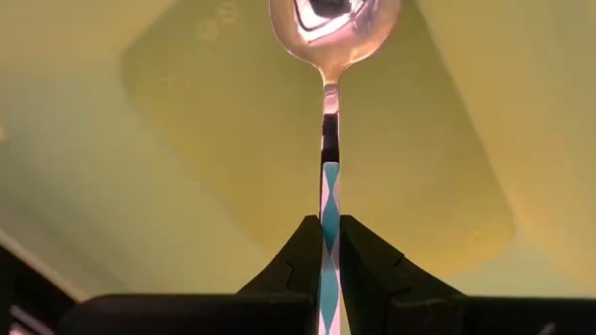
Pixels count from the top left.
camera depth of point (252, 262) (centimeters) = 18.3
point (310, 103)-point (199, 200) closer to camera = point (310, 103)
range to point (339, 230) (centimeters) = 9.4
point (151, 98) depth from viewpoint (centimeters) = 13.9
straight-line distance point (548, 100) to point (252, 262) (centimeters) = 16.3
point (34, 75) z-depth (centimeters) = 13.8
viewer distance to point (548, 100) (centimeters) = 13.4
